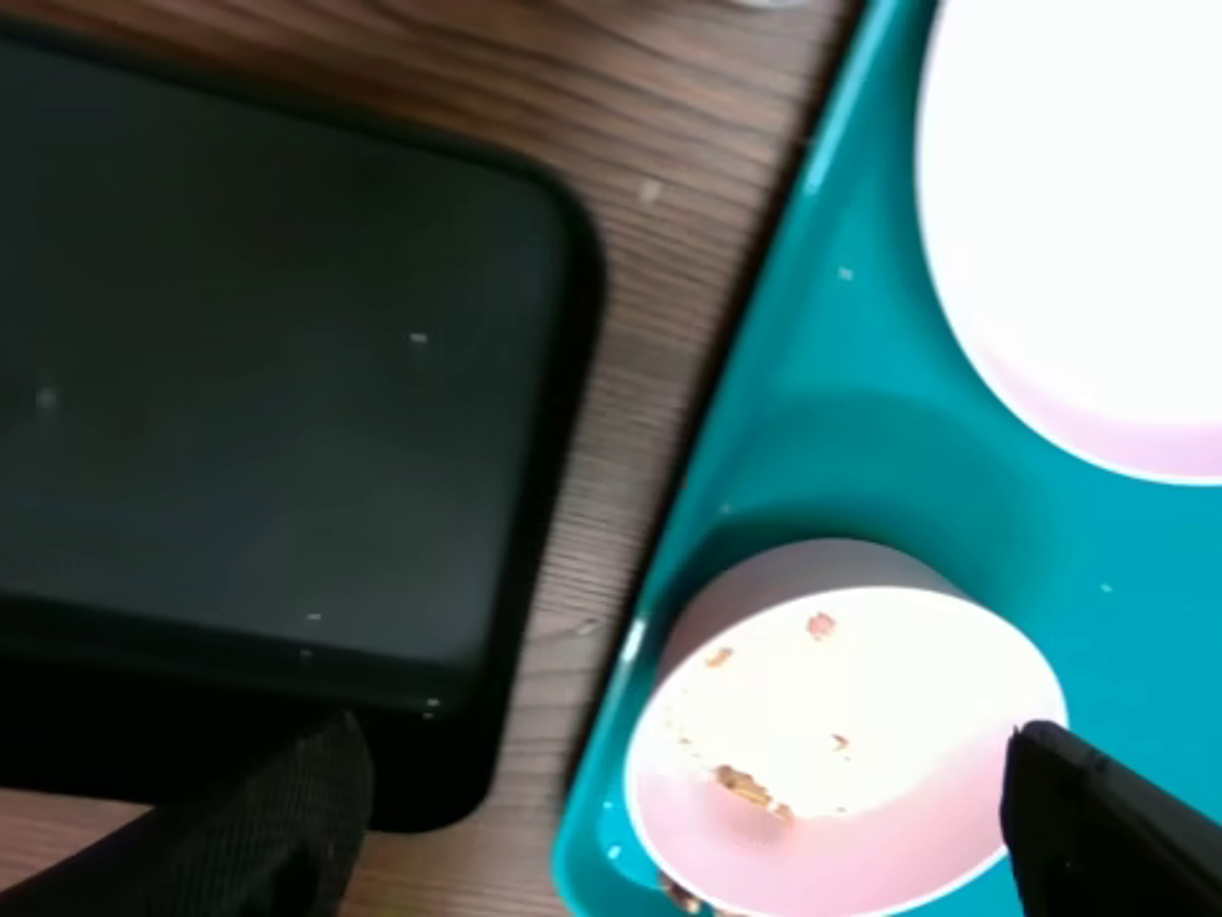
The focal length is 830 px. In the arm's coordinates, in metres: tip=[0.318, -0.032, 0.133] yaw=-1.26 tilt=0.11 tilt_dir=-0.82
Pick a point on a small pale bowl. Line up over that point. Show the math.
Small pale bowl: at (877, 862)
Going straight down, the gripper lands at: (637, 379)
Gap right in the image ~ 0.070 m
Gap up in the image ~ -0.145 m
Image right, in the arm's axes = (cos(yaw), sin(yaw)) = (cos(-1.26), sin(-1.26)) = (0.306, -0.952)
Image up, in the arm's axes = (-sin(yaw), cos(yaw)) = (0.952, 0.306)
Move = gap right * image right + gap up * image up = 0.070 * (0.306, -0.952) + (-0.145) * (0.952, 0.306) = (-0.117, -0.111) m
Goal = tip + move = (0.318, -0.032) + (-0.117, -0.111) = (0.201, -0.143) m
Distance to move = sqrt((-0.117)**2 + (-0.111)**2) = 0.161 m
Lined up already (within 0.02 m)? 0.161 >= 0.02, so no
